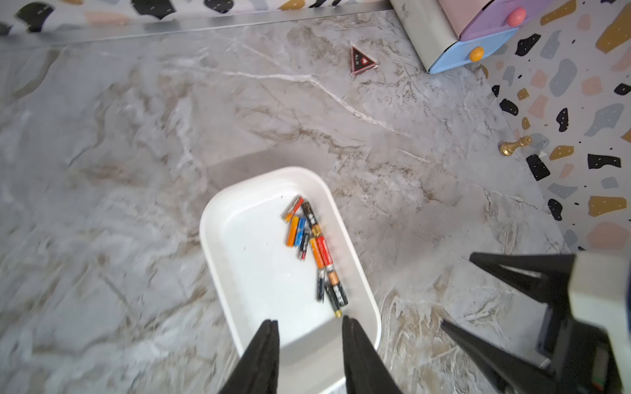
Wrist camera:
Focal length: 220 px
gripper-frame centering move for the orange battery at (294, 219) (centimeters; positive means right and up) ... -2.6, -7.9
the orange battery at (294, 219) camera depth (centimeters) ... 33.0
